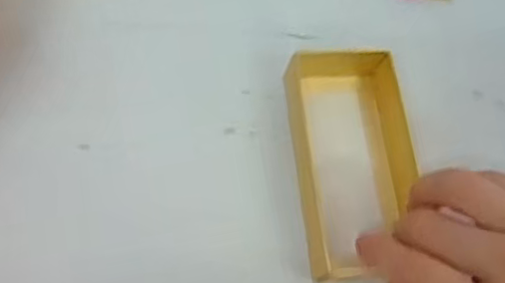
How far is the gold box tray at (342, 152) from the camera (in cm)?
33.0
